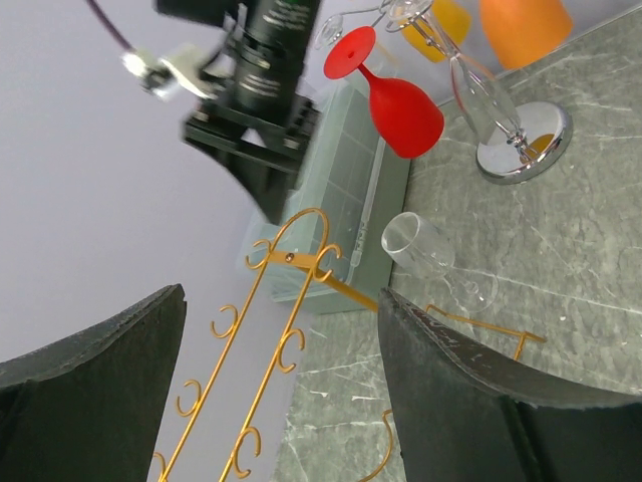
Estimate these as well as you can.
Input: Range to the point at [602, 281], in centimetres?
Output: 52.1
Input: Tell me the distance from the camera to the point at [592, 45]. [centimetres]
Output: 70.1
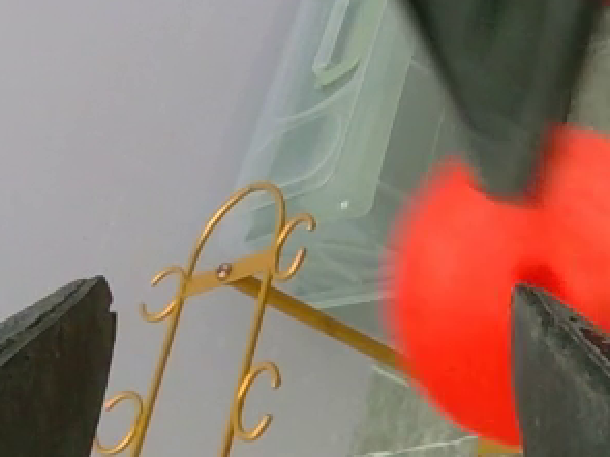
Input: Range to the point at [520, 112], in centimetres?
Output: 21.7
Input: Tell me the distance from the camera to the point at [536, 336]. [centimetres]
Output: 12.6
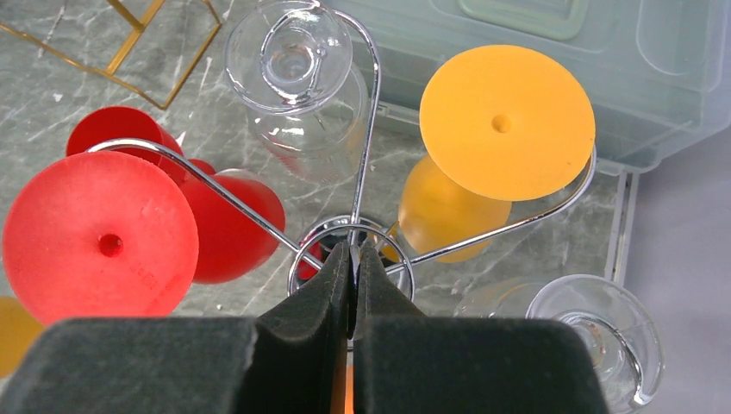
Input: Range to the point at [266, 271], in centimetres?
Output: 48.0
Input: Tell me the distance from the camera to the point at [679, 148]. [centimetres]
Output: 36.6
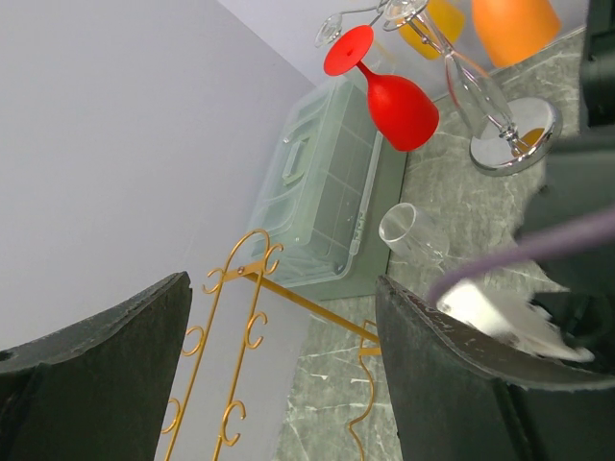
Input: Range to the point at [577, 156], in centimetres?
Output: 17.4
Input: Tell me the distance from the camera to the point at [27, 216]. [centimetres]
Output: 61.0
